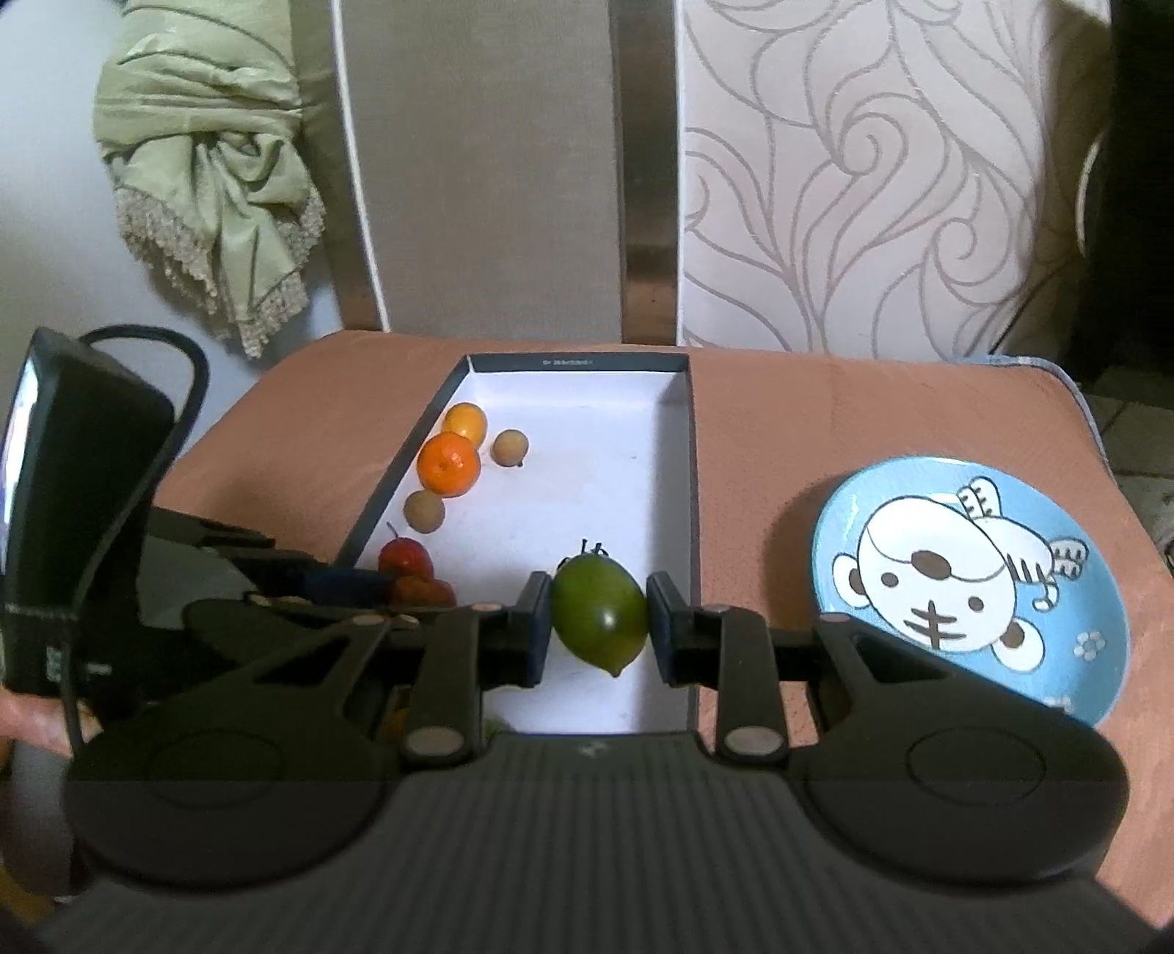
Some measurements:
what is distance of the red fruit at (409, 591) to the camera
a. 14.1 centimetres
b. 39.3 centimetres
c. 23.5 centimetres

c

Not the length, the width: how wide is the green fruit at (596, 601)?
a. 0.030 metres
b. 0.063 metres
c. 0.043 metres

a

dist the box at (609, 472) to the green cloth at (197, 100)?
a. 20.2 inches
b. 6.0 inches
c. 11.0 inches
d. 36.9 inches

a

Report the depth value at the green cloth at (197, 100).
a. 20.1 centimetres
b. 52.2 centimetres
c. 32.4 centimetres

c

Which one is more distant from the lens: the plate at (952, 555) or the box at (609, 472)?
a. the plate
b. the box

b

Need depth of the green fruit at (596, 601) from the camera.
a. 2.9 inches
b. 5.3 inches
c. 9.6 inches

b

